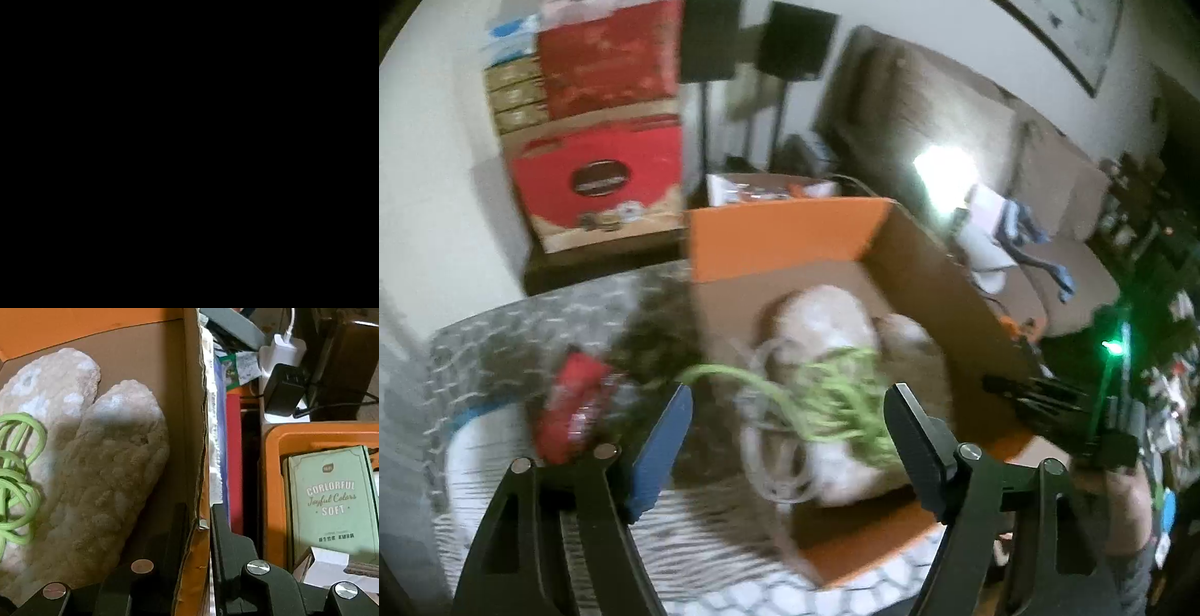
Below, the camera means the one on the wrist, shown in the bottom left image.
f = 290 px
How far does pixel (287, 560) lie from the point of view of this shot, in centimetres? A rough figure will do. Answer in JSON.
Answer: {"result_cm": 22}
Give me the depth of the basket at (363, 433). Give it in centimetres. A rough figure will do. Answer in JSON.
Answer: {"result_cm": 25}
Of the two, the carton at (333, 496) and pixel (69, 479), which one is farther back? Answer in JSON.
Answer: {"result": "carton at (333, 496)"}
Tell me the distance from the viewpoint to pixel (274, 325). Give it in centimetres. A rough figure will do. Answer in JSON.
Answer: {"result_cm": 49}
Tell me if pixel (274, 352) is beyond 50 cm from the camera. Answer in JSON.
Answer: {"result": false}
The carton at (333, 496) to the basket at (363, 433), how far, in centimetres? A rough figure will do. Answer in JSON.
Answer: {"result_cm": 8}
